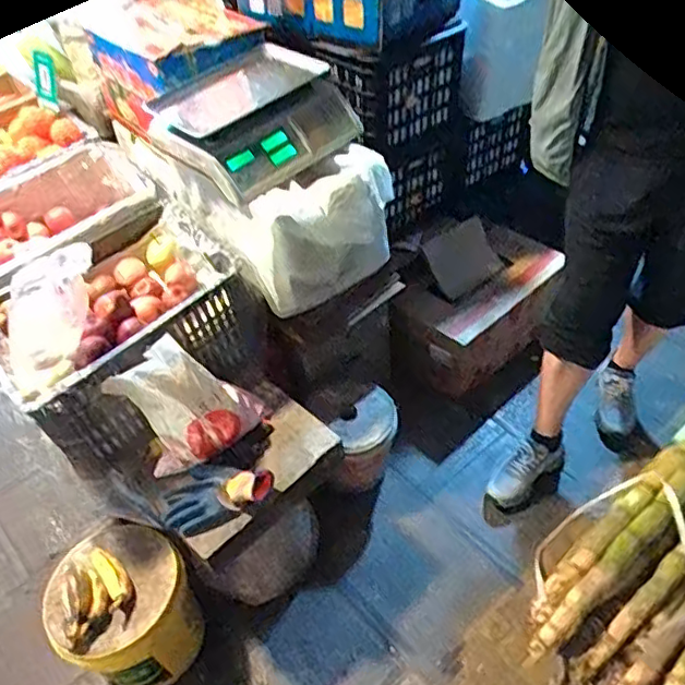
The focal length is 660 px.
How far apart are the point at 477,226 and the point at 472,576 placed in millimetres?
979

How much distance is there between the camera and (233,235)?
1398mm

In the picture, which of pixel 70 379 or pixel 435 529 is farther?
pixel 435 529

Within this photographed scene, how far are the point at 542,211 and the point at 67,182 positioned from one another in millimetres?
1444

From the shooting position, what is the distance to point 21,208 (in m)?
1.500

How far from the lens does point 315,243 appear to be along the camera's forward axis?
1.363 meters

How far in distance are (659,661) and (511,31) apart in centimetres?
149.6

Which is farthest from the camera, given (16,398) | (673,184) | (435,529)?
(435,529)

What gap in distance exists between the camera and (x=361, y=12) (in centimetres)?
141.0

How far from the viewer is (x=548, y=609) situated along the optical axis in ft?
4.404

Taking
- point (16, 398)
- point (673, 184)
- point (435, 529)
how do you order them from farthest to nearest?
point (435, 529), point (673, 184), point (16, 398)

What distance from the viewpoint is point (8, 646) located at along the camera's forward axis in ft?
4.800

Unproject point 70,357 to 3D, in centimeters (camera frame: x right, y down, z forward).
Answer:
(-54.7, 3.0, 132.1)

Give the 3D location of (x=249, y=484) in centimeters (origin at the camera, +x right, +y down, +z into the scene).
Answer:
(-18.1, 27.6, 127.6)

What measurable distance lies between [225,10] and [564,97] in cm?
85.4

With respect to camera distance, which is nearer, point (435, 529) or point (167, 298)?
point (167, 298)

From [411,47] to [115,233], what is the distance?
0.797 meters

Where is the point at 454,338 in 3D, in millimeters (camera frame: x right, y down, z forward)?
(299, -10, 1755)

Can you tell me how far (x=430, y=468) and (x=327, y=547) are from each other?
0.334 meters

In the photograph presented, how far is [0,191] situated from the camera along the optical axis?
1433 mm

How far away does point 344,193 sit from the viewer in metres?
1.335

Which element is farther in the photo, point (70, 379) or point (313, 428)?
point (313, 428)

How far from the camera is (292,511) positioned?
55.79 inches
